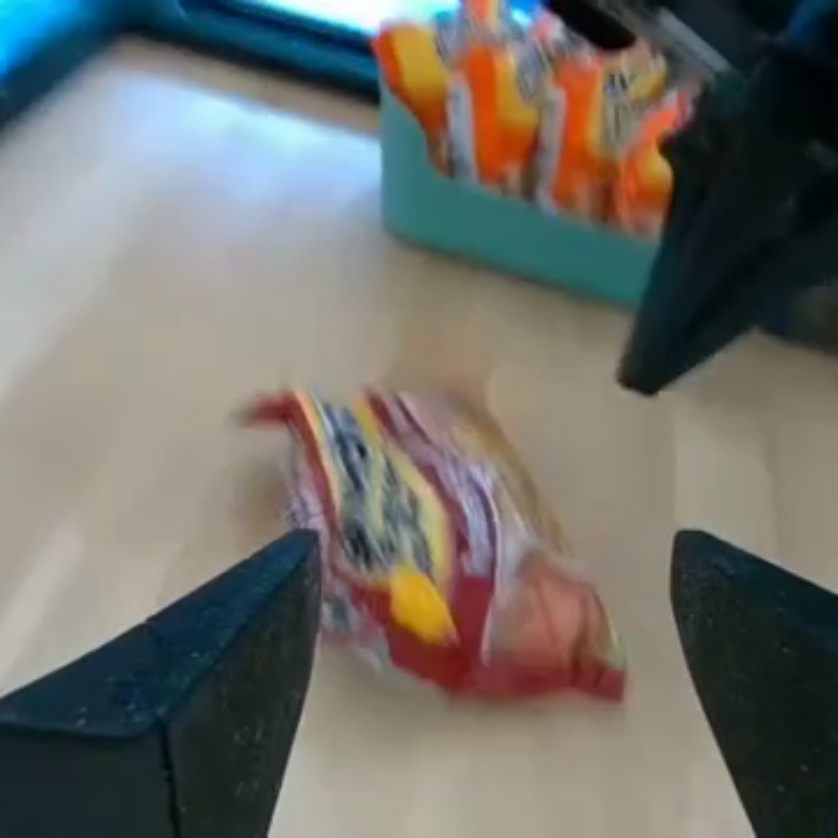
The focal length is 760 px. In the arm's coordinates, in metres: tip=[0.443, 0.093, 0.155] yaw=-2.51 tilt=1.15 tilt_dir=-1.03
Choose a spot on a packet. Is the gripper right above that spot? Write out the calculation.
Packet: pixel (429, 548)
Going straight down, the gripper lands: below the picture
Offset right in the picture ≈ 0.011 m
Offset up in the picture ≈ 0.075 m
Picture right, in the arm's axes = (cos(yaw), sin(yaw)) = (cos(-2.51), sin(-2.51)) = (-0.807, -0.590)
Picture up, in the arm's axes = (-sin(yaw), cos(yaw)) = (0.590, -0.807)
Move = offset right · picture right + offset up · picture up = 0.011 · (-0.807, -0.590) + 0.075 · (0.590, -0.807) = (0.035, -0.067) m
Goal = tip + move = (0.443, 0.093) + (0.035, -0.067) = (0.478, 0.026) m
Length of the move = √(0.035² + (-0.067)²) = 0.076 m
Lined up (within 0.02 m)? 0.076 ≥ 0.02, so no
